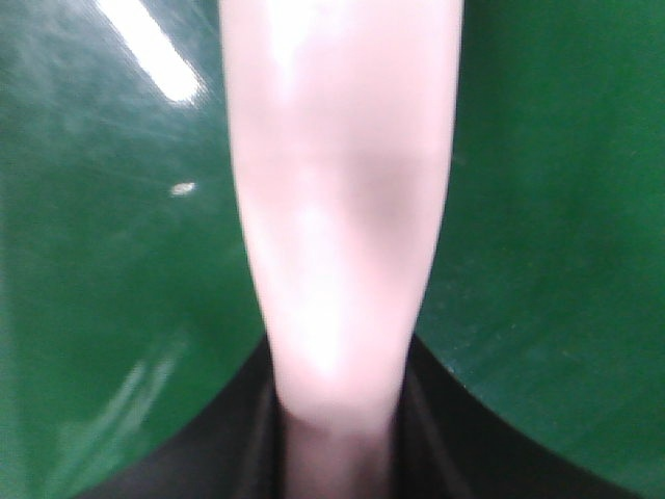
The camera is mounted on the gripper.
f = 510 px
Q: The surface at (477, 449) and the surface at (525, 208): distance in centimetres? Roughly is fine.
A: 12
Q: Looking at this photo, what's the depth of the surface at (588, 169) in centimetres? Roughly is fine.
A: 17
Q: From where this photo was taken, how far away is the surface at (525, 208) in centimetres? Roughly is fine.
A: 17
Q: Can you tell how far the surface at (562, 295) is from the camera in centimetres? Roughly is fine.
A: 18
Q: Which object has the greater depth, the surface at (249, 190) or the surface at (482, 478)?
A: surface at (249, 190)
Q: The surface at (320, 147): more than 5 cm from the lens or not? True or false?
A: true
